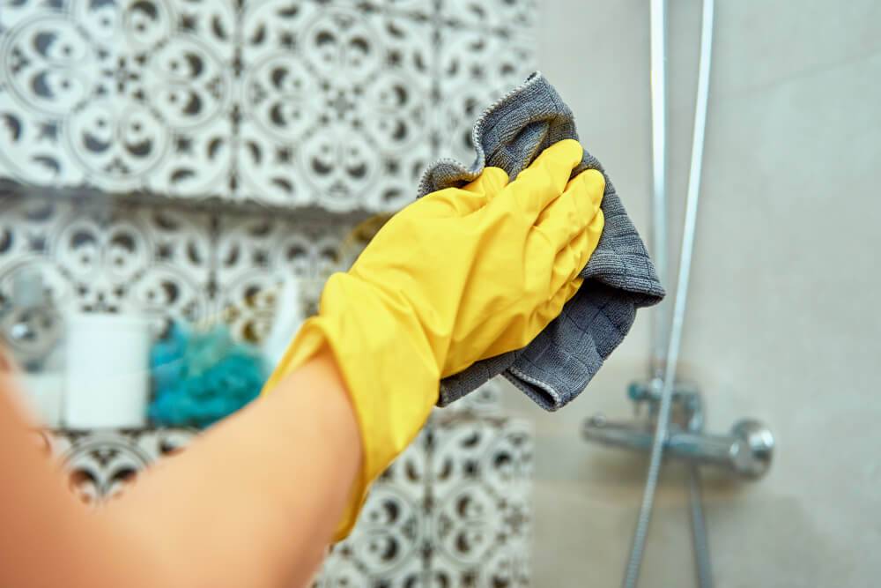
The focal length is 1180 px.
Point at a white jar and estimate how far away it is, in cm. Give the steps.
Pixel: (107, 371)
Edges: (101, 427), (111, 314)
Size in pixels = √((111 − 101)² + (427 − 314)²) = 113 px
Physical size ≈ 10.7 cm
Distance = focal length × physical size / size in pixels = 1180 × 10.7 / 113 = 111.7 cm
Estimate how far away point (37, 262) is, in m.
1.141
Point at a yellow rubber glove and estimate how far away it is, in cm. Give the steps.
Pixel: (450, 295)
Edges: (337, 528), (581, 158)
Size in pixels = √((581 − 337)² + (528 − 158)²) = 443 px
Physical size ≈ 26.5 cm
Distance = focal length × physical size / size in pixels = 1180 × 26.5 / 443 = 70.6 cm
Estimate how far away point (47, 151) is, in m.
1.131
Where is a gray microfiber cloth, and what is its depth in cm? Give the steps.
Pixel: (601, 276)
Edges: (524, 83), (580, 392)
Size in pixels = √((580 − 524)² + (392 − 83)²) = 314 px
Physical size ≈ 20.5 cm
Distance = focal length × physical size / size in pixels = 1180 × 20.5 / 314 = 77.0 cm
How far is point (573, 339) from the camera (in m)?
0.766
